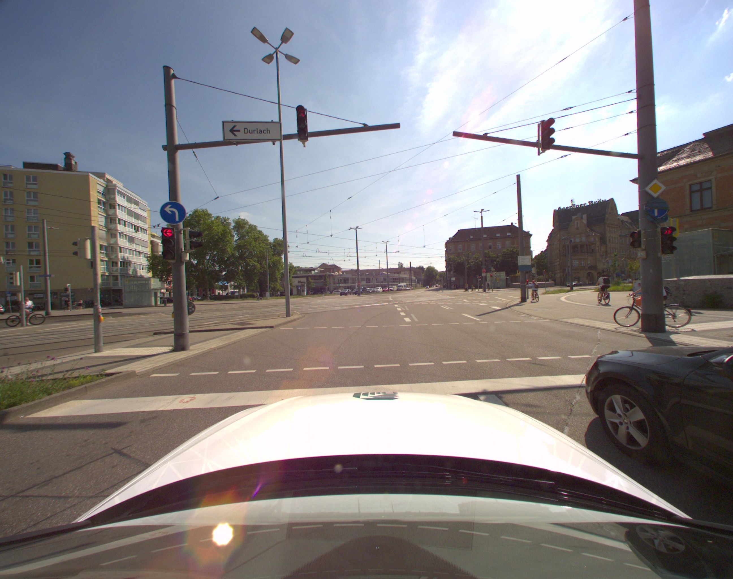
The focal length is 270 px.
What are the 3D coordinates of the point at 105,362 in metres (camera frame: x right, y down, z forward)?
(-6.12, 1.70, 6.31)

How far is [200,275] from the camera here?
57965mm

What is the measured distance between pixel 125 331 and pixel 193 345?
23.5ft

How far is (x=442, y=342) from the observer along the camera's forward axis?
759 cm

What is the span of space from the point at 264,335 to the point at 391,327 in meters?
4.77

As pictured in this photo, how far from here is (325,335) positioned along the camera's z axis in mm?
9077

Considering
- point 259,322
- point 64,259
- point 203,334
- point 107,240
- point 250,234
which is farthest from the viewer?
point 250,234

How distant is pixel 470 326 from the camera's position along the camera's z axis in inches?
422

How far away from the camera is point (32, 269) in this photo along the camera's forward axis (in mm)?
45193

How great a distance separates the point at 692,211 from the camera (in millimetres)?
23988

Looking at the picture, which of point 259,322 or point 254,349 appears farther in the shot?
point 259,322

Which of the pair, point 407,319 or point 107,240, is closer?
point 407,319

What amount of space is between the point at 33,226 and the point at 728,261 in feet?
275

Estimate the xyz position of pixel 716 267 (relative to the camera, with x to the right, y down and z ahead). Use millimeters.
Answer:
(21556, -1294, 17141)

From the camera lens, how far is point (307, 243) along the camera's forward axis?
926 inches

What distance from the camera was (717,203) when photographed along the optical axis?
2261 cm

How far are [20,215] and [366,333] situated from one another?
67822 mm

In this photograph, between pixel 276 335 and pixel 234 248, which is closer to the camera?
pixel 276 335

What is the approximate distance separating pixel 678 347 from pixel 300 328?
10271 mm

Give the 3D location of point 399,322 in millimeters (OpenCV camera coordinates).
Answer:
(1278, 1563, 12441)

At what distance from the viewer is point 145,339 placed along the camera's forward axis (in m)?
9.59

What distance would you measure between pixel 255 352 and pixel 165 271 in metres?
60.7

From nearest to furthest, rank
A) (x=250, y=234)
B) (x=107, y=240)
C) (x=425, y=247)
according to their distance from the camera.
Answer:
(x=425, y=247) → (x=107, y=240) → (x=250, y=234)
